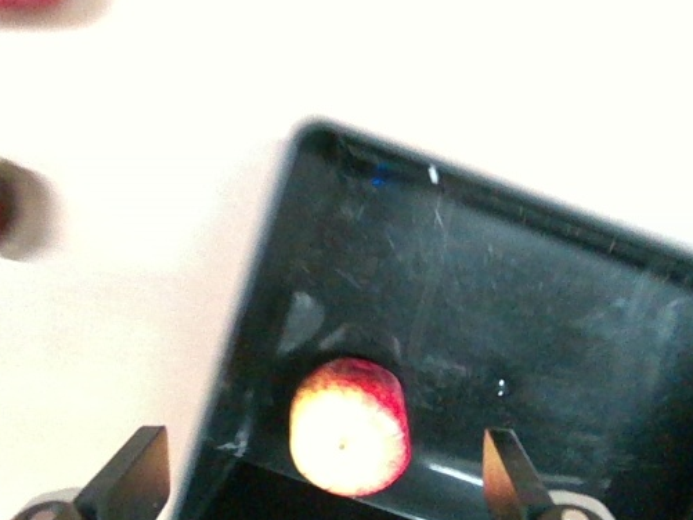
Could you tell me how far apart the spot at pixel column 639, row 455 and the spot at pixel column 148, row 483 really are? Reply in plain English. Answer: I get 32.2 cm.
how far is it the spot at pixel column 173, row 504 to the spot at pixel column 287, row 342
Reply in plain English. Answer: My estimate is 11.8 cm.
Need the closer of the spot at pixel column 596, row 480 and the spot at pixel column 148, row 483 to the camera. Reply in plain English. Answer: The spot at pixel column 148, row 483 is closer to the camera.
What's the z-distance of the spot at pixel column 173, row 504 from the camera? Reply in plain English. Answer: 26.3 cm.
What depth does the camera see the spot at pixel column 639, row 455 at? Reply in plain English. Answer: Its depth is about 34.1 cm.
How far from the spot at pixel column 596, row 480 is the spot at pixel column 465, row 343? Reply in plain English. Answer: 12.9 cm
